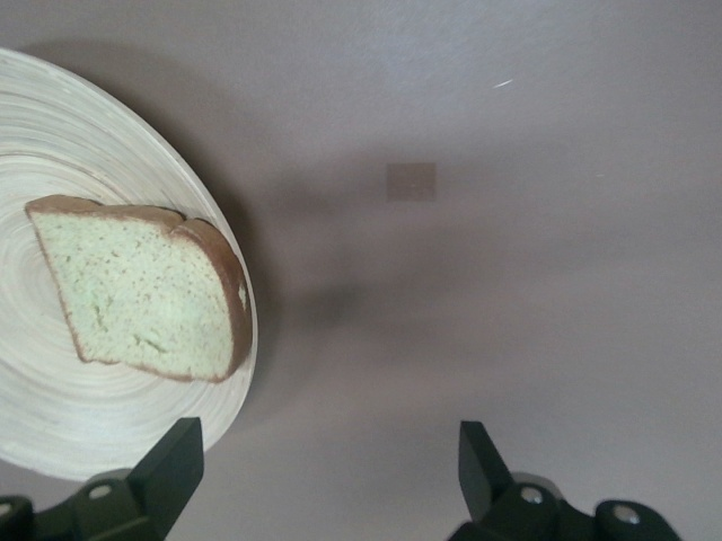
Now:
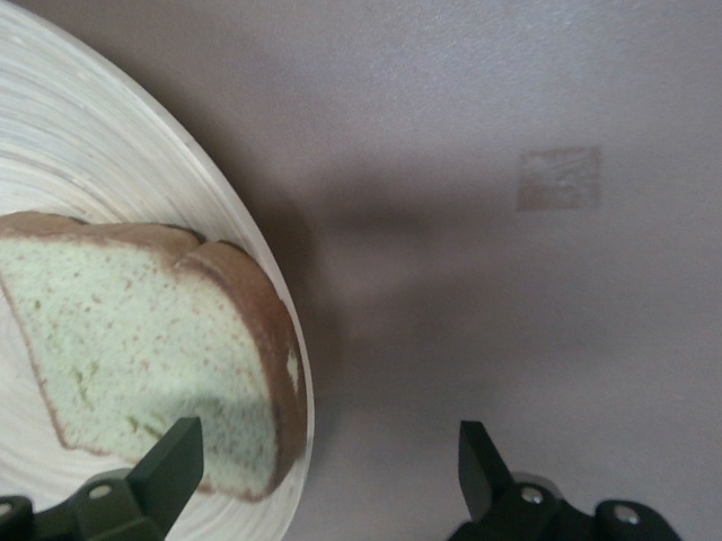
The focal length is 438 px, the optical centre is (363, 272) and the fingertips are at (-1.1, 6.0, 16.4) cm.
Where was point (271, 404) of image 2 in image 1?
[229, 316]
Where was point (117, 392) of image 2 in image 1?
[127, 317]
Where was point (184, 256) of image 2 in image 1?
[176, 227]
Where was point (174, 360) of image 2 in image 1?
[168, 292]
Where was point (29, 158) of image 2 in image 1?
[61, 159]
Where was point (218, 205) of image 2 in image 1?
[195, 195]
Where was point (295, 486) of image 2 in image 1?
[246, 375]
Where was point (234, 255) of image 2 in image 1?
[206, 227]
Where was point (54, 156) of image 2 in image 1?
[80, 158]
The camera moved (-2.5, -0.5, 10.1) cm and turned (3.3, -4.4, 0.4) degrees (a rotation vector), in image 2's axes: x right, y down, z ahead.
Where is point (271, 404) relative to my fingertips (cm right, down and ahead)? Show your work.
In image 1: (229, 316)
Lens distortion: small
Without the rotation = (229, 316) rotated by (-3.3, 4.4, -0.4) degrees = (265, 341)
Disparity in y = 341 − 404 = -63 px
Pixels from centre = 341 − 272 = 69 px
Depth = (focal length × move down − pixels from centre × move ahead) / disparity = (438 × (-0.5) − 69 × 10.1) / (-63) = (-219 − 696.9) / (-63) = -915.9 / (-63) = 14.5 cm
Right of the camera = (x − centre x) × depth / focal length = (271 − 363) × 14.5 / 438 = -3.0 cm
Down from the camera = (y − centre y) × depth / focal length = (404 − 272) × 14.5 / 438 = 4.4 cm
Offset = (right, down, depth) − fingertips = (-3.0, 4.4, 14.5) − (-1.1, 6.0, 16.4) = (-1.9, -1.6, -1.9) cm
Between the fingers? maybe
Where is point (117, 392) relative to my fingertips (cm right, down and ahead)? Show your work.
In image 1: (127, 317)
Lens distortion: small
Without the rotation = (127, 317) rotated by (-3.3, 4.4, -0.4) degrees = (168, 342)
Disparity in x = 168 − 117 = 51 px
Pixels from centre = 168 − 363 = -195 px
Depth = (focal length × move right − pixels from centre × move ahead) / disparity = (438 × (-2.5) − (-195) × 10.1) / 51 = (-1095 − (-1969.5)) / 51 = 874.5 / 51 = 17.1 cm
Right of the camera = (x − centre x) × depth / focal length = (117 − 363) × 17.1 / 438 = -9.6 cm
Down from the camera = (y − centre y) × depth / focal length = (392 − 272) × 17.1 / 438 = 4.7 cm
Offset = (right, down, depth) − fingertips = (-9.6, 4.7, 17.1) − (-1.1, 6.0, 16.4) = (-8.5, -1.3, 0.7) cm
Between the fingers? no
